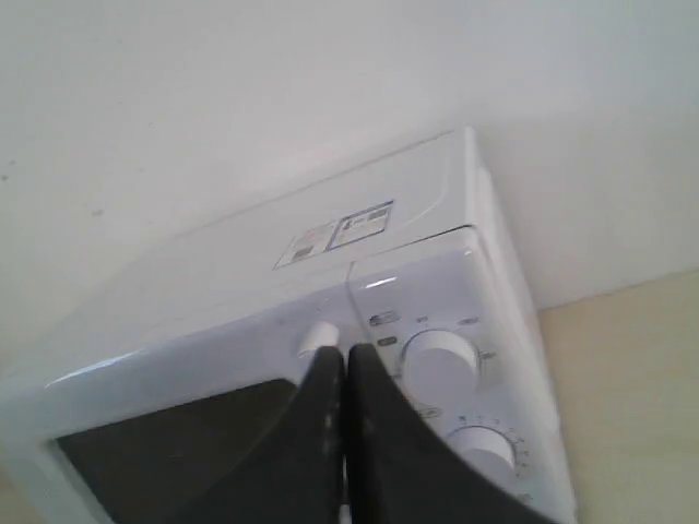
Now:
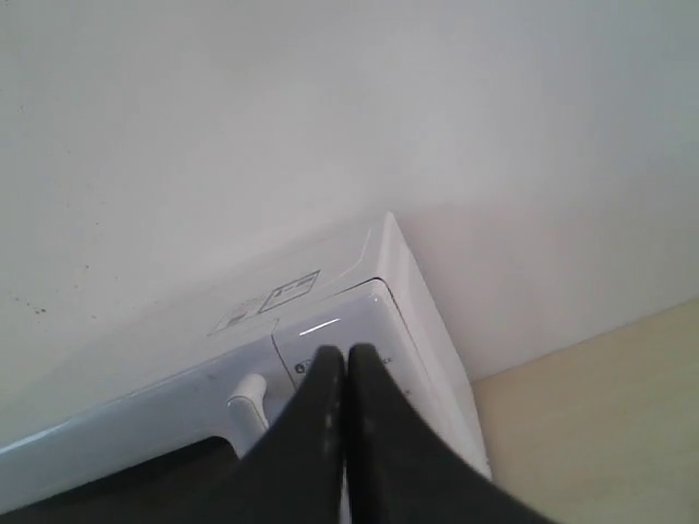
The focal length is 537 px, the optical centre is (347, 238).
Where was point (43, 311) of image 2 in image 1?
[102, 216]
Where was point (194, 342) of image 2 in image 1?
[259, 274]
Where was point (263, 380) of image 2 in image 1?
[336, 329]
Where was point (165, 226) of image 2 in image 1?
[221, 134]
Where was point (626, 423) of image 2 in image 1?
out of view
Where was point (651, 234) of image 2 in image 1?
out of view
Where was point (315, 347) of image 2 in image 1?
[394, 300]
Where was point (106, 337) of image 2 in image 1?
[165, 245]
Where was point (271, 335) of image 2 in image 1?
[345, 283]
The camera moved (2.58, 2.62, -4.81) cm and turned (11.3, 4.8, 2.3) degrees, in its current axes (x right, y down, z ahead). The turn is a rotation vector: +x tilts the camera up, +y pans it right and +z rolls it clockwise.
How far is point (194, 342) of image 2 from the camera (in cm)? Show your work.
Same point in image 1: (259, 274)
Lens distortion: small
With the camera's turn undone = (259, 274) rotated by (-11.3, -4.8, -2.3) degrees = (212, 390)
Disparity in y = 390 - 342 = 48 px
Pixels from centre = 390 - 238 = 152 px
Depth = (focal length × move down - pixels from centre × move ahead) / disparity = (537 × 2.62 - 152 × (-4.81)) / 48 = (1406.94 - (-731.12)) / 48 = 2138.06 / 48 = 44.5 cm
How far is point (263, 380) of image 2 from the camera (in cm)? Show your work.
Same point in image 1: (336, 329)
Lens distortion: small
With the camera's turn undone = (336, 329) rotated by (-11.3, -4.8, -2.3) degrees = (295, 445)
Disparity in y = 445 - 380 = 65 px
Pixels from centre = 445 - 238 = 207 px
Depth = (focal length × move down - pixels from centre × move ahead) / disparity = (537 × 2.62 - 207 × (-4.81)) / 65 = (1406.94 - (-995.67)) / 65 = 2402.61 / 65 = 37.0 cm
